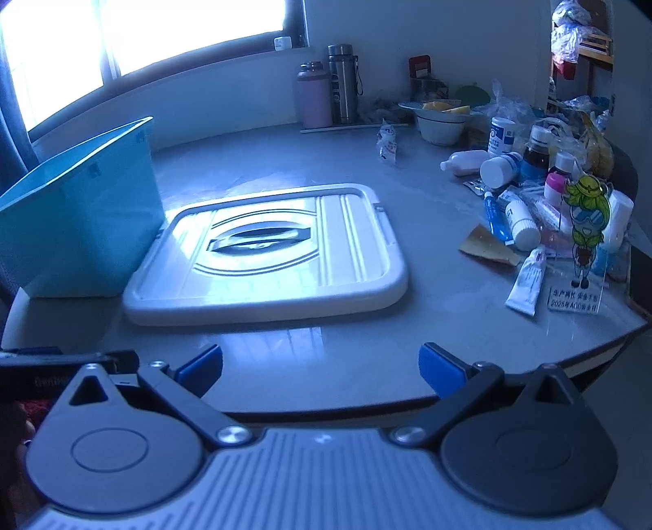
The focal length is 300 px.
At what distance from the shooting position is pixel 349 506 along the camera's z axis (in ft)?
0.121

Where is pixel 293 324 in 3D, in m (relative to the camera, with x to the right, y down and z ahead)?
(-0.025, 0.047, 0.280)

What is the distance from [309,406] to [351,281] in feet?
0.420

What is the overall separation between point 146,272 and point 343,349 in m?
0.264

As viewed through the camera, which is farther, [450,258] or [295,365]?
[450,258]

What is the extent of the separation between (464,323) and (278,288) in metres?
0.185

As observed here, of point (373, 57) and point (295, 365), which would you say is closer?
point (295, 365)

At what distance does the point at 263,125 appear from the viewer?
0.858 meters

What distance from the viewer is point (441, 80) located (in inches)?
27.91

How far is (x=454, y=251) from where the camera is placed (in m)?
0.336

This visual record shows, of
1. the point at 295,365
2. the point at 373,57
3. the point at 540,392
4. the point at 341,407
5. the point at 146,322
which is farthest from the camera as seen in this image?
the point at 373,57

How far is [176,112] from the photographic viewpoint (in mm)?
800

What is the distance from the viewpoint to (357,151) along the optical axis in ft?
1.961

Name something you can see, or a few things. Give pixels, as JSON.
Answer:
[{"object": "cartoon figure stand", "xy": [585, 228]}]

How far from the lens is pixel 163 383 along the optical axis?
74 millimetres

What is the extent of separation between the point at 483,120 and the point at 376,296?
55.4cm

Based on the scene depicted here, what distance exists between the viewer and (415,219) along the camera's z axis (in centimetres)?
39.0

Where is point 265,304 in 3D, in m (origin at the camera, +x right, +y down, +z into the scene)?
(-0.051, 0.028, 0.279)
